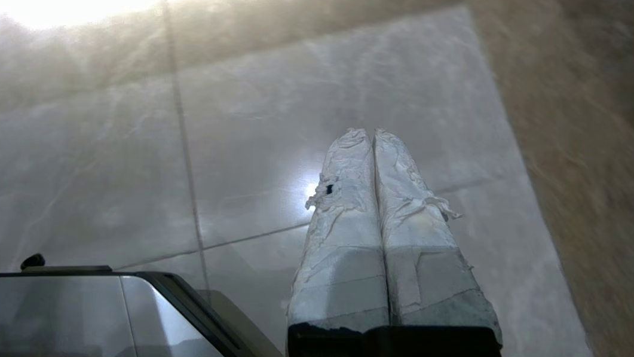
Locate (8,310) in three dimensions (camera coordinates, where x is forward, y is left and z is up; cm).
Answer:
(36.6, 27.6, -11.8)

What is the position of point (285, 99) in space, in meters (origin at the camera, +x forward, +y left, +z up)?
(0.700, 0.057, 0.142)

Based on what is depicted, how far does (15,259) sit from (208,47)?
1.608ft

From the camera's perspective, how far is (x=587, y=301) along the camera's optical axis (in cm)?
57.8

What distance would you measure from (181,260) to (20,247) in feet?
0.93

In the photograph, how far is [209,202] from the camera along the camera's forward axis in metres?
0.68

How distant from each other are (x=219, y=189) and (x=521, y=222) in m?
0.51

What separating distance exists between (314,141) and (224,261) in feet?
0.82

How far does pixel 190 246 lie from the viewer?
664mm

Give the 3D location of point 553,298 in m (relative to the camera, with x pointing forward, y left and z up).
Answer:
(0.604, -0.377, -0.190)

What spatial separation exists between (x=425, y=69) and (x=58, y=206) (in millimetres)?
688

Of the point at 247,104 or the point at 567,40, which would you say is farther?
the point at 247,104

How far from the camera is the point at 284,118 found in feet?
2.27

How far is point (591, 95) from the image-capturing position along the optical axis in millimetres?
470

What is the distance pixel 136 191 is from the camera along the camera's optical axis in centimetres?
69.1

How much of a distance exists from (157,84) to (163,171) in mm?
167

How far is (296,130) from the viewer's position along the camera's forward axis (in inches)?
27.03

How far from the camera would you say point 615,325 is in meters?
0.53

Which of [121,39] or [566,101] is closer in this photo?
[566,101]

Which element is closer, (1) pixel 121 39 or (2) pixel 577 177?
(2) pixel 577 177

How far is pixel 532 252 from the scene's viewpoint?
0.62 m
